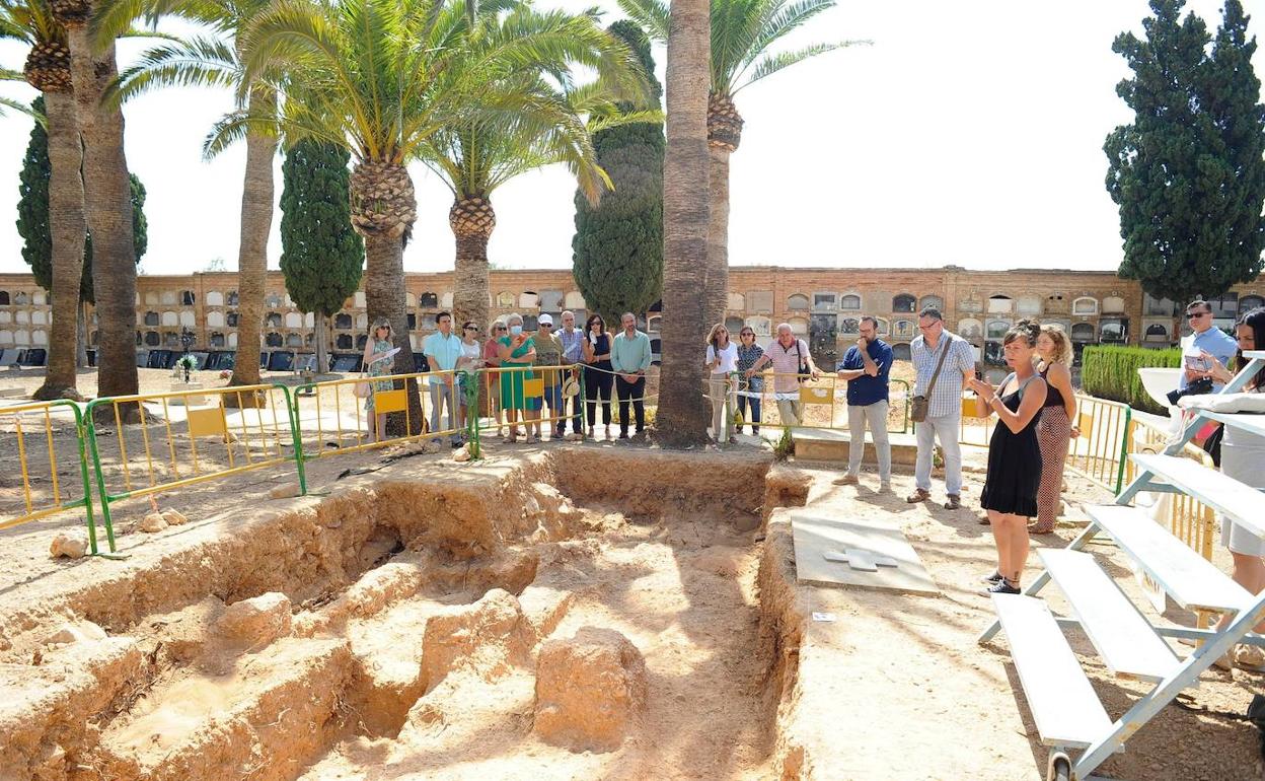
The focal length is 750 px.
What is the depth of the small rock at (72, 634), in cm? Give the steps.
Endpoints: (46, 638), (106, 634)
Real size ≈ 33.5 cm
Size in the image = √((106 - 46)² + (638 - 634)²) = 60 px
Distance from the camera = focal length · real size / size in the image = 750 · 33.5 / 60 = 418.8 cm
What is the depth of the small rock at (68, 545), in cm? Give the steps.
Endpoints: (49, 546), (87, 546)
Real size ≈ 24.8 cm
Size in the image = 87 - 49 = 38 px
Distance from the camera = focal length · real size / size in the image = 750 · 24.8 / 38 = 489.5 cm
